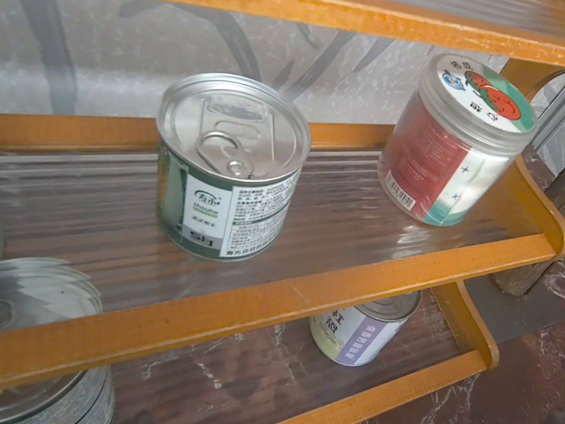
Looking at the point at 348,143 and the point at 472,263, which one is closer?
the point at 472,263

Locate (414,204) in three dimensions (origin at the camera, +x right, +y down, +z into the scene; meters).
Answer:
(0.098, -0.005, 0.279)

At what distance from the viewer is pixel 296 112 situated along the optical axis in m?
0.224

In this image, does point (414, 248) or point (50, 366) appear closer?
point (50, 366)

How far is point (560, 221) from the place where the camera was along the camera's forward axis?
0.295 m

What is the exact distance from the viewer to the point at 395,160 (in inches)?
11.21

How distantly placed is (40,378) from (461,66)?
283mm

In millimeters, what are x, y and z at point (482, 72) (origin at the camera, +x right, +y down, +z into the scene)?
(144, -93, 265)

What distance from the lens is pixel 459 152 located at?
23.8 cm

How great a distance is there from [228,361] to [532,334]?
0.362 m

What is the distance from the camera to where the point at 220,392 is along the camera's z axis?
334 mm

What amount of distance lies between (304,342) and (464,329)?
0.573ft

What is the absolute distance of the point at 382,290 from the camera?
23.5 centimetres

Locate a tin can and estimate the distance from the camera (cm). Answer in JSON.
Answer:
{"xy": [229, 168], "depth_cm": 18.9}

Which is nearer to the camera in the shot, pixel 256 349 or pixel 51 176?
pixel 51 176

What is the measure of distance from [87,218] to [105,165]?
3.6 centimetres

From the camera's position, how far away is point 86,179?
0.795 feet

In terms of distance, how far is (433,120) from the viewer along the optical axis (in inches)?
9.55
